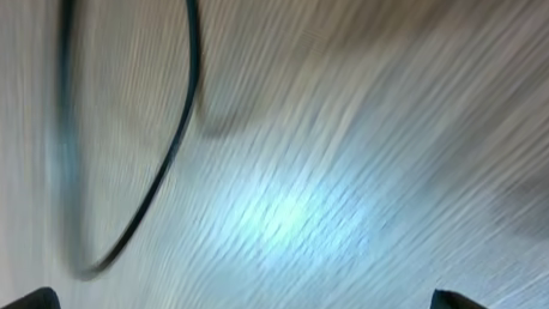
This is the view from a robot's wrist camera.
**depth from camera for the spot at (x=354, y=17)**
About 10.9 centimetres.

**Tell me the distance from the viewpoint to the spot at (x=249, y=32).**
About 12.7 centimetres.

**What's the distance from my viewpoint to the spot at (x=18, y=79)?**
About 21.2 centimetres.

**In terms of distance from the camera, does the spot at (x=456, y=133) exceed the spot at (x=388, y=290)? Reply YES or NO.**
NO.

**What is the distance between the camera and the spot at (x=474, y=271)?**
About 11.8 centimetres.

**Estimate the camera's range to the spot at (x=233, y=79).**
About 13.7 centimetres.

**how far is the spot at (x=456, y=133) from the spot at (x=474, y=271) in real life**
About 4.3 centimetres.

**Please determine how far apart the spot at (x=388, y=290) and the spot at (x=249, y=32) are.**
About 10.0 centimetres.

